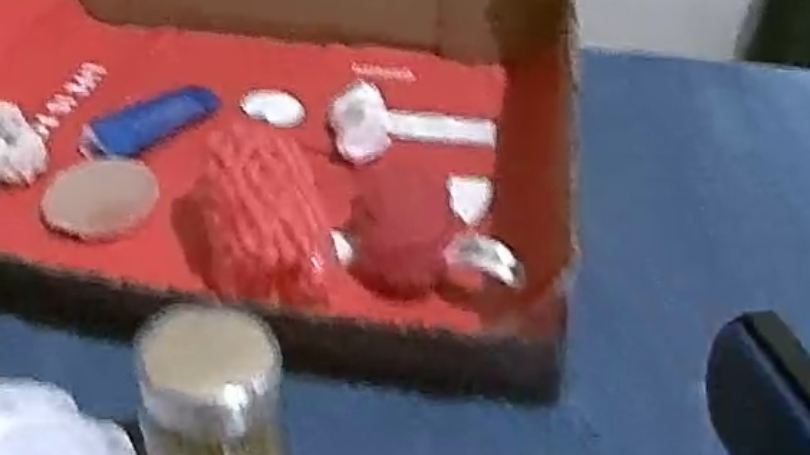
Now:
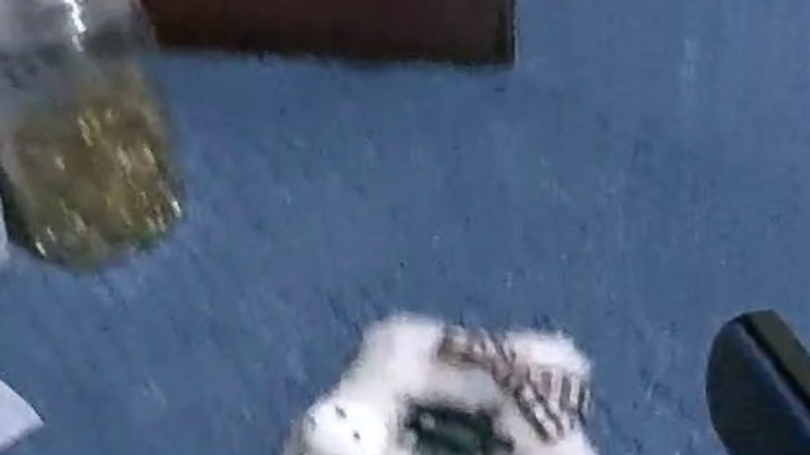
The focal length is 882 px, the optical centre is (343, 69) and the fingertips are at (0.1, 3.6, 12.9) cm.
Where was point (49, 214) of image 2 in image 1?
out of view
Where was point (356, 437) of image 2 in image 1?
out of view
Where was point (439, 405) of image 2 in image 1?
out of view
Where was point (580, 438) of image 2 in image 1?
out of view
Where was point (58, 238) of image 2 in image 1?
out of view
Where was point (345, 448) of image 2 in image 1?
out of view
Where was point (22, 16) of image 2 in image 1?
[198, 415]
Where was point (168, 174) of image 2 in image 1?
out of view
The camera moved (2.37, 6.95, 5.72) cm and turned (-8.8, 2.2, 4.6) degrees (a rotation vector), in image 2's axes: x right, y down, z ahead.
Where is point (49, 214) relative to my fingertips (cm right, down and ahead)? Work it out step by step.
In image 1: out of view, so can't triangulate
Depth: about 19.7 cm
Right of the camera: about -6.9 cm
Down from the camera: about 3.4 cm
Offset = (right, down, depth) - fingertips = (-6.9, 3.4, 19.7) - (0.1, 3.6, 12.9) = (-7.0, -0.2, 6.8) cm
Between the fingers? no
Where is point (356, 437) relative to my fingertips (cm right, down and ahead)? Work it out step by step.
In image 1: out of view, so can't triangulate
Depth: about 14.7 cm
Right of the camera: about 0.2 cm
Down from the camera: about 6.5 cm
Offset = (right, down, depth) - fingertips = (0.2, 6.5, 14.7) - (0.1, 3.6, 12.9) = (0.1, 2.9, 1.8) cm
Between the fingers? no
